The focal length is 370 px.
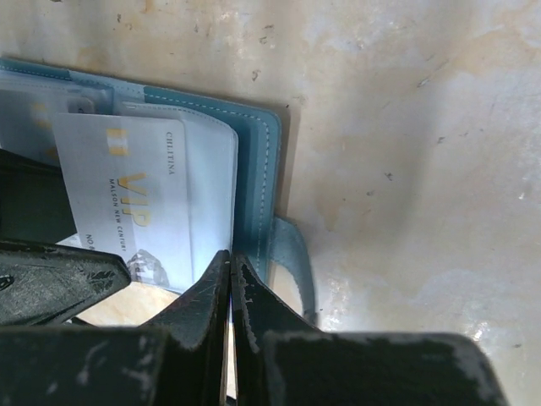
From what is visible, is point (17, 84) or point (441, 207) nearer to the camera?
point (441, 207)

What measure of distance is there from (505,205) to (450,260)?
2.5 centimetres

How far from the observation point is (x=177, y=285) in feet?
0.573

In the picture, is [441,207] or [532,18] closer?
[532,18]

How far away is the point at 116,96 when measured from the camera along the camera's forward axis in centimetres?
14.8

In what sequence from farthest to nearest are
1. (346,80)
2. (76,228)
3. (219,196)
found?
1. (76,228)
2. (219,196)
3. (346,80)

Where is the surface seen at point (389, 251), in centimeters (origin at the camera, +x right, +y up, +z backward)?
(4.1, -1.7, -13.2)

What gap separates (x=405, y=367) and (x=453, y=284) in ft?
0.355

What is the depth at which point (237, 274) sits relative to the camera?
11.3cm

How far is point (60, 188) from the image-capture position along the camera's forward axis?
0.154 m

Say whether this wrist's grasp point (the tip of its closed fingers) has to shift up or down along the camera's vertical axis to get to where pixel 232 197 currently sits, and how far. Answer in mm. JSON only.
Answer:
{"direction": "up", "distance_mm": 24}

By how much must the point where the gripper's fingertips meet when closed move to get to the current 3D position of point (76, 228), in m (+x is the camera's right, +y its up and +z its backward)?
(-0.075, 0.009, -0.017)

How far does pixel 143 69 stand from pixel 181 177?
0.045 meters

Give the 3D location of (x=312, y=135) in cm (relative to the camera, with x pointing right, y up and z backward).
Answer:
(1.4, 2.3, -12.5)

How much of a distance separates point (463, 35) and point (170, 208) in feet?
0.381

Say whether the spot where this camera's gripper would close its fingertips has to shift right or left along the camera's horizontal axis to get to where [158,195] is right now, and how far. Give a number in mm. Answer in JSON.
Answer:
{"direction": "left", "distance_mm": 31}

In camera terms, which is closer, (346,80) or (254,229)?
(346,80)

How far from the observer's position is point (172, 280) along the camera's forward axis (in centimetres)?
17.4

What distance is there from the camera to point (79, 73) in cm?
15.2

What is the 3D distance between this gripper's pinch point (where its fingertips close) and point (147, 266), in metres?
0.052

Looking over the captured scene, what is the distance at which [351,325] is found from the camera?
15.3cm

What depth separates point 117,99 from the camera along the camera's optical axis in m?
0.147

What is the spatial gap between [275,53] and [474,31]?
0.055 meters

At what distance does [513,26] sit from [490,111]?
0.020m

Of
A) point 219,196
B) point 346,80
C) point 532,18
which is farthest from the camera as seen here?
point 219,196

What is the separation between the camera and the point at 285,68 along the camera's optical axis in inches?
4.67

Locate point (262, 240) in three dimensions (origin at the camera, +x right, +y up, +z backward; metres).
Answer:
(-0.004, -0.015, -0.146)
